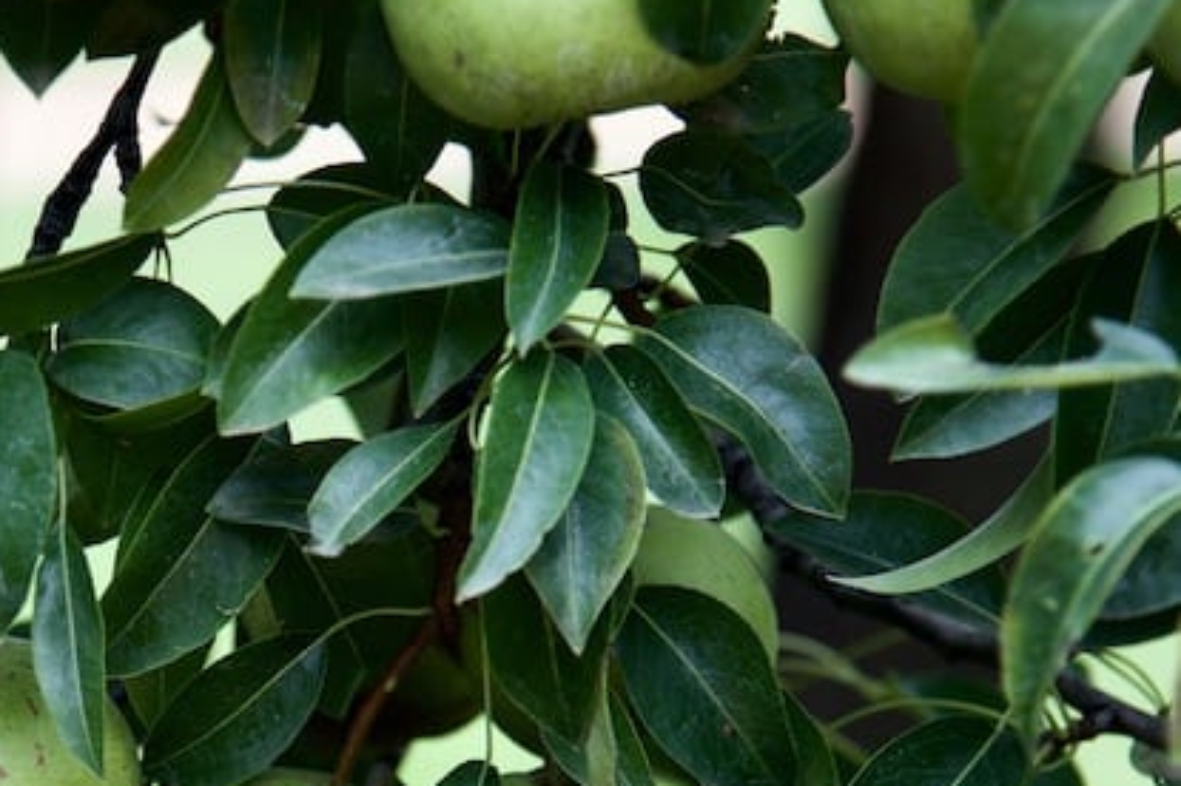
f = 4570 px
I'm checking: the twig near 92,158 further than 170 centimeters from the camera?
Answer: No
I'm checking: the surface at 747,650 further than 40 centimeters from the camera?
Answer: Yes
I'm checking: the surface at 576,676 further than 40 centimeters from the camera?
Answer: Yes
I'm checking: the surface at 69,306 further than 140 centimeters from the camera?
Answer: No
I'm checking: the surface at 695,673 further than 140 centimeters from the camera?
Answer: No
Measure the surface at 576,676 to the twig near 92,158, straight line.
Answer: 15.4 centimeters
